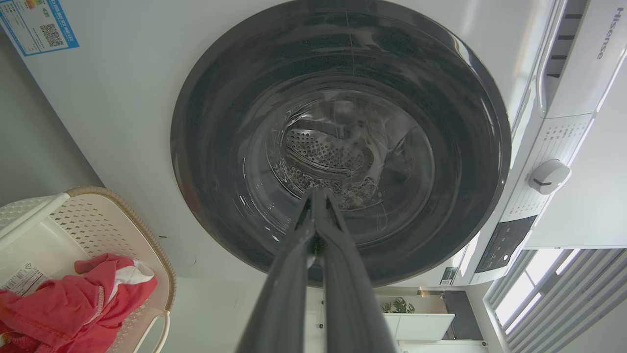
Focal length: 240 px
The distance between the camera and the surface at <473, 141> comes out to 31.0 centimetres.
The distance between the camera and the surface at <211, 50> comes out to 28.5 centimetres.
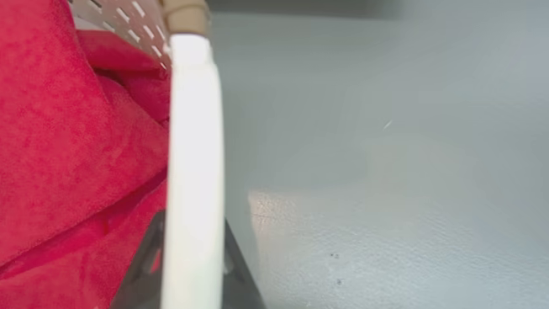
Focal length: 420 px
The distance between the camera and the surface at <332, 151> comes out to 24.2 centimetres.
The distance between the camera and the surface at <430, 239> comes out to 23.9 centimetres.
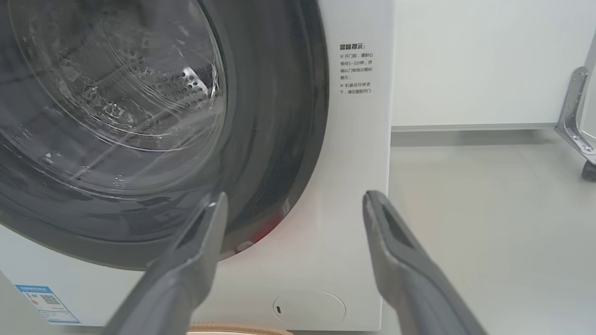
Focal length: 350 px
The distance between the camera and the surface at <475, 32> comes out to 90.4 centimetres.
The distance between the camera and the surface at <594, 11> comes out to 83.3 centimetres.
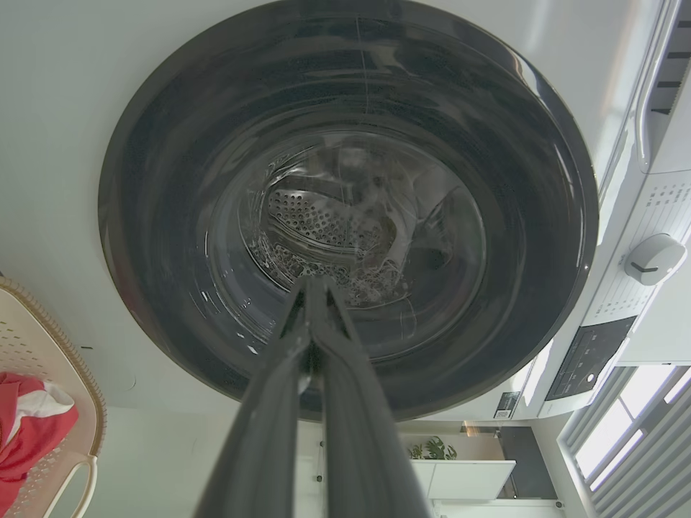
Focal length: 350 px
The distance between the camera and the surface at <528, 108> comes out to 28.9 centimetres.
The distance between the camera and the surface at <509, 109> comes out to 29.1 centimetres.
